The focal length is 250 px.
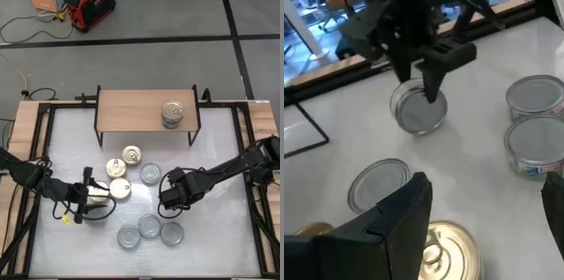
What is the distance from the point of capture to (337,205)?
15.20 inches

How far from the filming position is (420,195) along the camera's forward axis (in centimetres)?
8.6

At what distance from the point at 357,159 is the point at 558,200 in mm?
395

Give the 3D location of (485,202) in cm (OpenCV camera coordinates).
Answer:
(7.4, 7.5, 29.3)

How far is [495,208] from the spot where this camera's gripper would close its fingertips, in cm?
19.4

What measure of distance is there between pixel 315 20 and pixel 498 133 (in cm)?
400.7

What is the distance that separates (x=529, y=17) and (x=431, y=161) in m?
0.457

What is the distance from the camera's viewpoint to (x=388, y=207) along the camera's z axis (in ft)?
0.248

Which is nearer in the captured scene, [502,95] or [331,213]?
[331,213]

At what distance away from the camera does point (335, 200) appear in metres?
0.395

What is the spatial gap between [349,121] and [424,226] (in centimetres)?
48.5

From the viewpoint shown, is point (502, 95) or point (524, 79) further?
point (502, 95)

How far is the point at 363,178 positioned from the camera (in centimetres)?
35.4

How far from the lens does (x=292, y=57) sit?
379.8 cm

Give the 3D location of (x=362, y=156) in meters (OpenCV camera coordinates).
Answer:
(-0.102, 0.029, 0.446)

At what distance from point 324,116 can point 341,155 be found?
16.9 centimetres

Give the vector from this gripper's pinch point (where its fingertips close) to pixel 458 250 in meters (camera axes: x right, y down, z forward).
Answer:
(0.004, 0.078, 0.115)

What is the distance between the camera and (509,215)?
0.271 m

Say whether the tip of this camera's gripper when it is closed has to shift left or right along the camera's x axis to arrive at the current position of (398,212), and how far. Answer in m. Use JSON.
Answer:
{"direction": "left", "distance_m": 0.034}

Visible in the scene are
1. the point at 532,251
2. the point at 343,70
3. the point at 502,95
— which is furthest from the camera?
the point at 343,70

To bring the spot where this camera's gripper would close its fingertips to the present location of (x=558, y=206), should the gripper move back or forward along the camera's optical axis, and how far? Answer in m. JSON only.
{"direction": "back", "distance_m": 0.023}

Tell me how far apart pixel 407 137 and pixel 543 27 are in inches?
15.94

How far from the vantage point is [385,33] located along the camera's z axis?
0.278 meters

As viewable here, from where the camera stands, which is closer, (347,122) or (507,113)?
(507,113)

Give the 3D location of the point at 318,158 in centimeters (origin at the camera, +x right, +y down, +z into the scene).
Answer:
(-18.7, 3.5, 48.8)

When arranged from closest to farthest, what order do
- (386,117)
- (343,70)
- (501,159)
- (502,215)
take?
(502,215) < (501,159) < (386,117) < (343,70)

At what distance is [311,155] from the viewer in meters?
0.509
